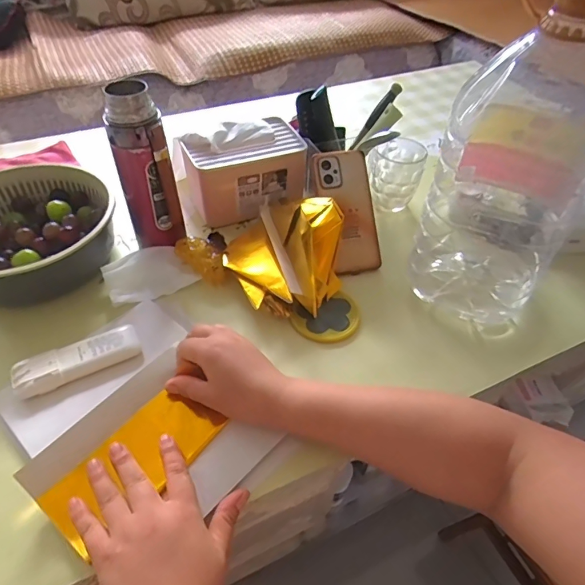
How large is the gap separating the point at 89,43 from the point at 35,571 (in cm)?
146.0

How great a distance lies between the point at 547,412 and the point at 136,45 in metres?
1.464

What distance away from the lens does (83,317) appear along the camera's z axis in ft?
1.731

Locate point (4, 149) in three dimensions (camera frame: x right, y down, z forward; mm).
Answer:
(-519, -256, 778)

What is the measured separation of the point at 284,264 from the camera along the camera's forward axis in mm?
555

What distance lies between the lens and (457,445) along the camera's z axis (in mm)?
353

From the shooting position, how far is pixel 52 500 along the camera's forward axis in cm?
36.4

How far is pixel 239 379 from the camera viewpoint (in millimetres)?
398

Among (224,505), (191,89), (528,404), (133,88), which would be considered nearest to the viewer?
(224,505)

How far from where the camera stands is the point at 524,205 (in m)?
0.547

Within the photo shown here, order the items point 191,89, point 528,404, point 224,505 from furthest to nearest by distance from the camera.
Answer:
point 191,89, point 528,404, point 224,505

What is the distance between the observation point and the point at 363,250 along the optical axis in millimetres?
581

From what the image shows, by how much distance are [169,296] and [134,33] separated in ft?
4.112

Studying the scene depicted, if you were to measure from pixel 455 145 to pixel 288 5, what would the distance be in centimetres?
167.8

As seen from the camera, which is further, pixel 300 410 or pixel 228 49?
pixel 228 49

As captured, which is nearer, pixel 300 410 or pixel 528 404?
pixel 300 410

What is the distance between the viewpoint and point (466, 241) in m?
0.625

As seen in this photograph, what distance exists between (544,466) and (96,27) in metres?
1.716

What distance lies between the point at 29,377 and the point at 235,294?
239mm

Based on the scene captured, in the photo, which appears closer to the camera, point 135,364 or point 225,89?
point 135,364

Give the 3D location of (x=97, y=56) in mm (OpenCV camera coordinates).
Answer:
(-562, -680, 1248)

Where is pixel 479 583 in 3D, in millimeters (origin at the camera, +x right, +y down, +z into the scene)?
(337, 526, 785)

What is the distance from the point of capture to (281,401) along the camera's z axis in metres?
0.392
